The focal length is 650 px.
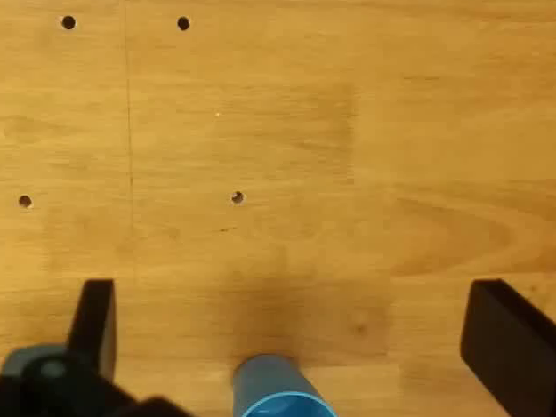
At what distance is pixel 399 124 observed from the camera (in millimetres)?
504

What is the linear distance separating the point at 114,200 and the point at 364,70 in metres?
0.21

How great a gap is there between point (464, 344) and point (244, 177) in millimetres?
334

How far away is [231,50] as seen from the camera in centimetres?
47.1

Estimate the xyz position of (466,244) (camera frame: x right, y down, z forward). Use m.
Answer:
(0.144, 0.028, 0.535)

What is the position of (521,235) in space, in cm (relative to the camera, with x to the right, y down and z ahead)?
(18.5, 2.1, 54.1)

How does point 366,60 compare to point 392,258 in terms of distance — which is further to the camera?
point 392,258

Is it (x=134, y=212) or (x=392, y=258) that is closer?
(x=134, y=212)

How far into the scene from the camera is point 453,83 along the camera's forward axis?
0.50 m

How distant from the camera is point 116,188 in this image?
47.7 centimetres

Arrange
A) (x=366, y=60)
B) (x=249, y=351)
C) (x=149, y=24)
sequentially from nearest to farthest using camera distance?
(x=149, y=24), (x=366, y=60), (x=249, y=351)

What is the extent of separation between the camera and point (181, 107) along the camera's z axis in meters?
0.47

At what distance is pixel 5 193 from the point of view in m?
0.46

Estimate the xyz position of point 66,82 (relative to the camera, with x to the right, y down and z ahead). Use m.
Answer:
(-0.151, -0.091, 0.454)

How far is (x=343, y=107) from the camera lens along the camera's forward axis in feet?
1.62

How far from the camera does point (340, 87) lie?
49.0 cm

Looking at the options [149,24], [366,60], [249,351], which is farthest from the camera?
[249,351]

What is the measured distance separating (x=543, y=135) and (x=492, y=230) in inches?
3.11

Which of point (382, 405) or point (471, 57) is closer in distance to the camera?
point (471, 57)

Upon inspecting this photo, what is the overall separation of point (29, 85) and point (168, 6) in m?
0.11

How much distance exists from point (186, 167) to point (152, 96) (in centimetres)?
5.8

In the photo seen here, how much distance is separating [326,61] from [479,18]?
11.2 cm

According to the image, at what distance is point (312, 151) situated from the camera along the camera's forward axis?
1.631ft
